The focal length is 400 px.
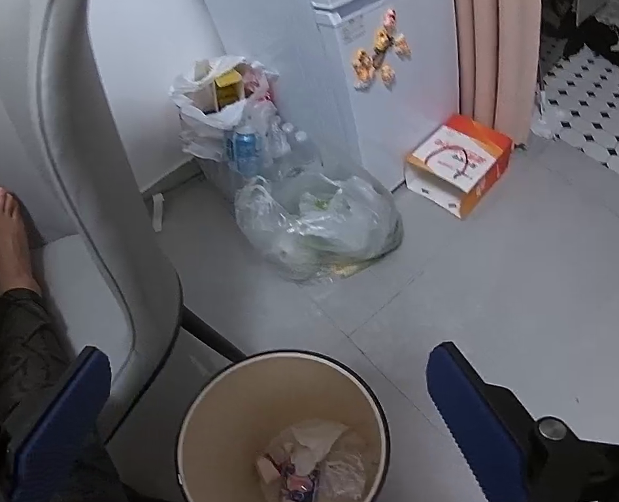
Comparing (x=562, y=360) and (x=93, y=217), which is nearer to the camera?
(x=93, y=217)

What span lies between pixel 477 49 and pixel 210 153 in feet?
2.568

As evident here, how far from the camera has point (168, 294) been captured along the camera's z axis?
1.768ft

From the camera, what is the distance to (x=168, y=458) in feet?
2.605

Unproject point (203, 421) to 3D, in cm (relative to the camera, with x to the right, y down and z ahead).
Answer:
(-12.8, 21.5, 45.9)

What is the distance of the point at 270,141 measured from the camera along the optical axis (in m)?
0.963

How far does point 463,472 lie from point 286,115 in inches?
38.88

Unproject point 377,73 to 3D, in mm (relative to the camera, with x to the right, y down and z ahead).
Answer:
(157, -388, 818)

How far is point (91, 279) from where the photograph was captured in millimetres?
571

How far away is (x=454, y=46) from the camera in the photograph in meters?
0.959

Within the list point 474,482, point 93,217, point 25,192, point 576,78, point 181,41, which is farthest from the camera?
point 576,78

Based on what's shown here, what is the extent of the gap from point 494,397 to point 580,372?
894 mm

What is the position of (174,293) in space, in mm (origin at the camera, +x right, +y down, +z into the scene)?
(-199, 64, 568)

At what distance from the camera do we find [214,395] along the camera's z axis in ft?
1.519

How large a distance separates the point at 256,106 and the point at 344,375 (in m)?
0.744

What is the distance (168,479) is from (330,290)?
0.596 metres

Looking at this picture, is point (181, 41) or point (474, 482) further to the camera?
point (181, 41)

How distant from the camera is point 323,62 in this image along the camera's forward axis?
2.621 ft

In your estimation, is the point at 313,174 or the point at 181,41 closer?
the point at 313,174

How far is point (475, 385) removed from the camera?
89 mm

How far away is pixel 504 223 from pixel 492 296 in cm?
22.4

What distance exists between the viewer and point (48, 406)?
0.072 m

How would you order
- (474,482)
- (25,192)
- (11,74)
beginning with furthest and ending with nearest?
1. (474,482)
2. (25,192)
3. (11,74)
